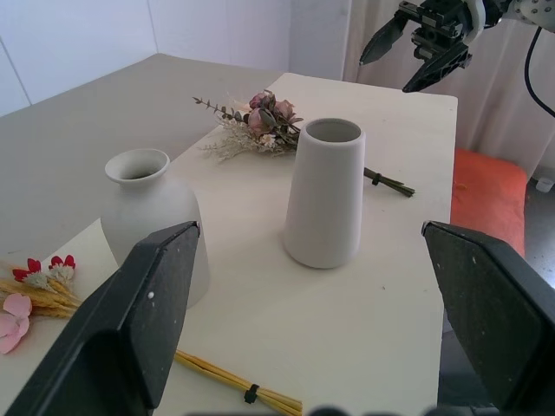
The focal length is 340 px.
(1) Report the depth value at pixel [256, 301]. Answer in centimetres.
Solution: 32.7 centimetres
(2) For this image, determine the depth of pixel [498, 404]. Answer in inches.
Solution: 2.8 inches
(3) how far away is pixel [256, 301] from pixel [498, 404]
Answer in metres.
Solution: 0.270 metres
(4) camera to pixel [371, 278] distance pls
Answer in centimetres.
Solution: 34.6 centimetres
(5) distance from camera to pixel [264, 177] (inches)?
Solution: 19.3 inches
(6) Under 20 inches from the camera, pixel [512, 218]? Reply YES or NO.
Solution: NO
